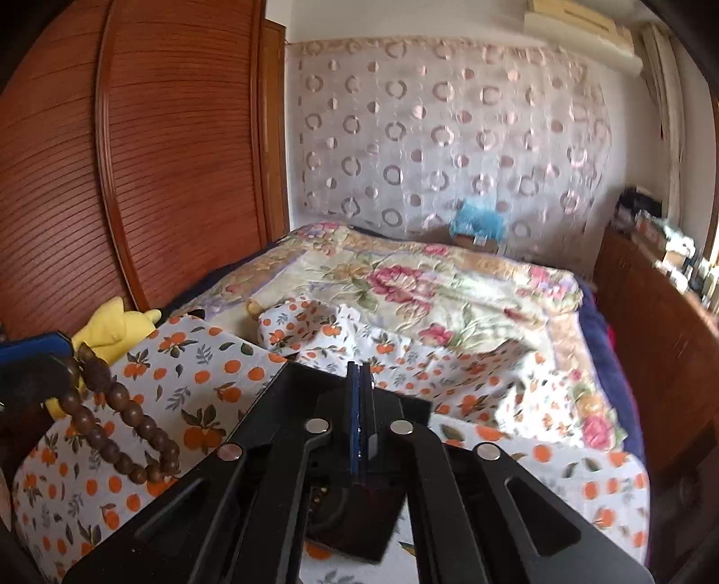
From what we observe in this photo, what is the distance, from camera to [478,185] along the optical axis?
1.620 meters

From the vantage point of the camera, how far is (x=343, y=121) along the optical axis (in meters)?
1.680

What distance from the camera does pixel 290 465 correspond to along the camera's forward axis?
0.062 m

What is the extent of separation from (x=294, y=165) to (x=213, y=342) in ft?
6.736

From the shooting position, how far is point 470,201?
1703 mm

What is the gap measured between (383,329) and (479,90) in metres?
1.655

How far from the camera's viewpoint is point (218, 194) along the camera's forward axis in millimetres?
936

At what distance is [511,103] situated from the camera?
3.962ft

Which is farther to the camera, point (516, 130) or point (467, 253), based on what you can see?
point (516, 130)

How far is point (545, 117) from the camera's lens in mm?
1149

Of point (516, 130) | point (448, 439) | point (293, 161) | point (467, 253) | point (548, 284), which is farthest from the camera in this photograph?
point (293, 161)

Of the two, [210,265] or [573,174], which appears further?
[573,174]

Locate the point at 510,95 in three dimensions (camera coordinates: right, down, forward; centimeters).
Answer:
(96.3, -131.1, 117.8)

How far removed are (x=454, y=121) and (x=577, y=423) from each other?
5.772ft

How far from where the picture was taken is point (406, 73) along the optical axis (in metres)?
1.342

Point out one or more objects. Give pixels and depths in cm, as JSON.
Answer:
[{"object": "slatted wooden wardrobe", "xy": [148, 179], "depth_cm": 62.6}]

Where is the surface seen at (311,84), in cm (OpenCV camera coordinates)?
(-34.9, -163.8, 157.6)

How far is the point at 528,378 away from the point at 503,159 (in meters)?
1.577
